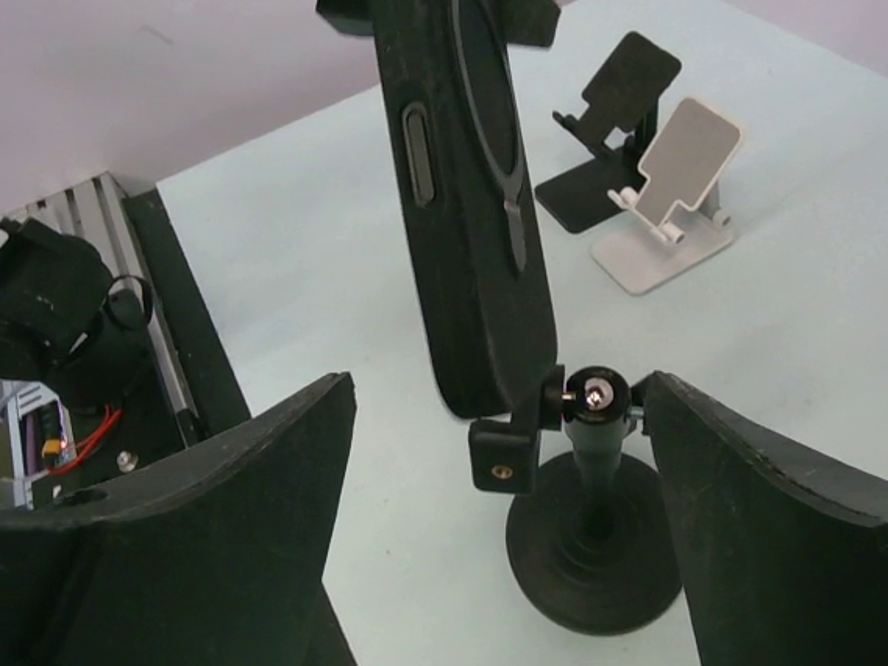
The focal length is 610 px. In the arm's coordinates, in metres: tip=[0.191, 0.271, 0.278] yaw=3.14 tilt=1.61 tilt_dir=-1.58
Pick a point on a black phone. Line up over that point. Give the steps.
Black phone: at (445, 2)
Where the gripper would land: (498, 387)
Offset right in the picture ~ 0.000 m
Offset up in the picture ~ 0.034 m
Picture right, in the arm's axes = (cos(yaw), sin(yaw)) = (cos(3.14), sin(3.14)) = (-1.000, 0.002)
Picture up, in the arm's axes = (-sin(yaw), cos(yaw)) = (-0.002, -1.000)
Move = offset right * picture right + offset up * picture up = 0.000 * (-1.000, 0.002) + 0.034 * (-0.002, -1.000) = (0.000, -0.034) m
Target = tip + move = (0.191, 0.271) + (0.000, -0.034) = (0.191, 0.237) m
Length of the move = sqrt(0.000**2 + (-0.034)**2) = 0.034 m
Already lined up (within 0.02 m)? 0.034 >= 0.02, so no
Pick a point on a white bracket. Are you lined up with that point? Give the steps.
White bracket: at (674, 234)
Where the gripper would land: (498, 387)
Offset right in the picture ~ 0.110 m
Offset up in the picture ~ 0.263 m
Picture right, in the arm's axes = (cos(yaw), sin(yaw)) = (cos(3.14), sin(3.14)) = (-1.000, 0.002)
Picture up, in the arm's axes = (-sin(yaw), cos(yaw)) = (-0.002, -1.000)
Move = offset right * picture right + offset up * picture up = 0.110 * (-1.000, 0.002) + 0.263 * (-0.002, -1.000) = (-0.111, -0.263) m
Target = tip + move = (0.191, 0.271) + (-0.111, -0.263) = (0.080, 0.008) m
Length of the move = sqrt((-0.111)**2 + (-0.263)**2) = 0.285 m
Lined up (within 0.02 m)? 0.285 >= 0.02, so no
